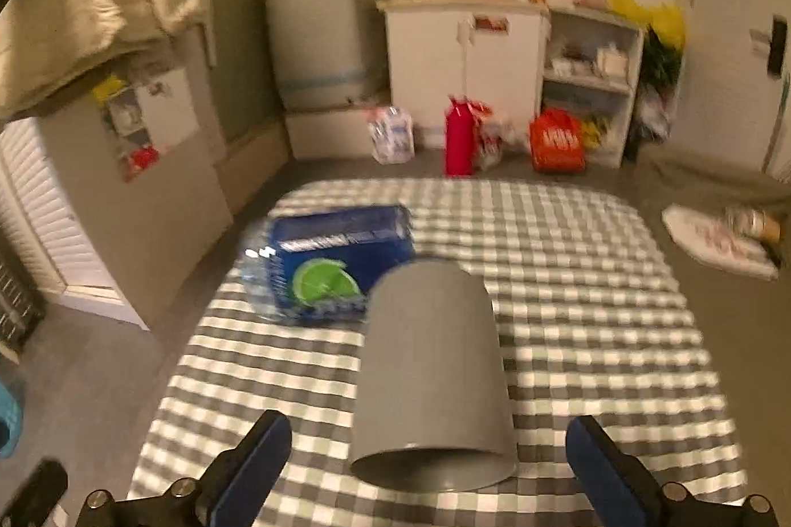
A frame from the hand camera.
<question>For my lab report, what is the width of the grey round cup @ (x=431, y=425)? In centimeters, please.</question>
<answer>approx. 6.2 centimeters</answer>
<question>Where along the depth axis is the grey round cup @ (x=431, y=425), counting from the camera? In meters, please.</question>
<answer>approx. 0.117 meters</answer>
